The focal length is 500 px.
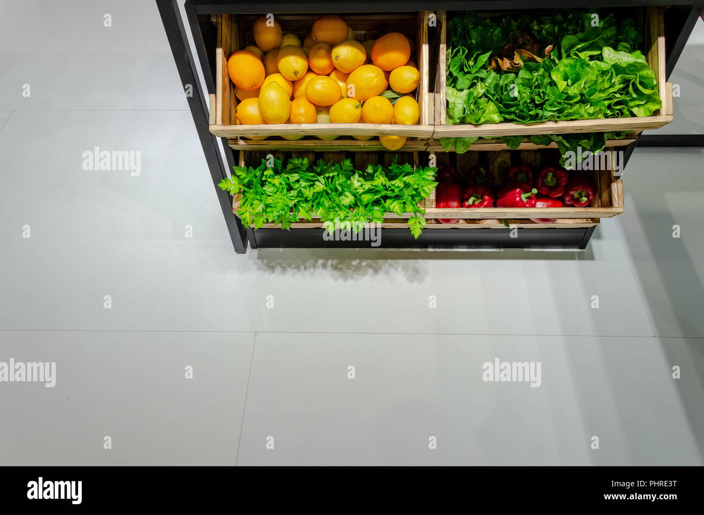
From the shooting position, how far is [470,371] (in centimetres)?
237

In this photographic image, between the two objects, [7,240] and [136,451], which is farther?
[7,240]

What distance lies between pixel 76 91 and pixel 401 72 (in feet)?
9.14

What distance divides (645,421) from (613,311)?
0.56 meters

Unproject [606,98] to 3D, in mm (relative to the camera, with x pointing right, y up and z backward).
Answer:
(992, 621, -1938)

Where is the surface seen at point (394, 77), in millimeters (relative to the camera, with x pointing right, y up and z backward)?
(174, 739, -2035)

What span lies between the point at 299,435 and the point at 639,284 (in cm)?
193

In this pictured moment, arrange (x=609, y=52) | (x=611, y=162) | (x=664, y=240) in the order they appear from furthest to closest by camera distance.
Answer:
(x=664, y=240) → (x=611, y=162) → (x=609, y=52)

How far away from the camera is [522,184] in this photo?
2.44m

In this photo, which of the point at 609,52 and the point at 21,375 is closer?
the point at 609,52

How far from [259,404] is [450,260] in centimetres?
126

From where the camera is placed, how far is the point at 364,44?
2.15 m

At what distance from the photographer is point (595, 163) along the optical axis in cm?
234

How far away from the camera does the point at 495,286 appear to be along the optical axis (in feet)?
8.68

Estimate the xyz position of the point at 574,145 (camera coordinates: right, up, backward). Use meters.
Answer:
(0.94, 0.47, -2.09)

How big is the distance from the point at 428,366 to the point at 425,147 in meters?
1.03

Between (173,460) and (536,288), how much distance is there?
195cm

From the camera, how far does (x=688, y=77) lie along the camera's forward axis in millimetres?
3605

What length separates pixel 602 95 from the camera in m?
1.92

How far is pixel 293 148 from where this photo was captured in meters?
2.31

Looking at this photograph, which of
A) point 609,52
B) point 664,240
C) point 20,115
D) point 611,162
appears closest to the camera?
point 609,52

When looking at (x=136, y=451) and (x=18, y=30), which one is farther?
(x=18, y=30)

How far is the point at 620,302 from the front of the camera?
8.48 ft
